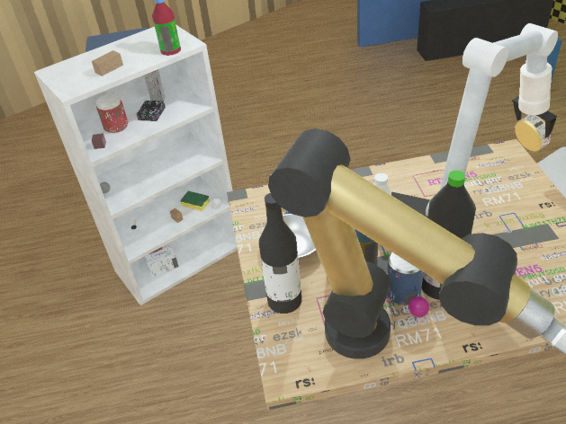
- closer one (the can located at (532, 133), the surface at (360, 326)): the surface at (360, 326)
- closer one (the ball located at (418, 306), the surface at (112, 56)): the ball located at (418, 306)
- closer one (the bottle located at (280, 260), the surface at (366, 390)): the bottle located at (280, 260)
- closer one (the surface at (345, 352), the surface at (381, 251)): the surface at (345, 352)
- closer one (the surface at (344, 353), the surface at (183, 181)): the surface at (344, 353)
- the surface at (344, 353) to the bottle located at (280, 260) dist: 0.22 meters
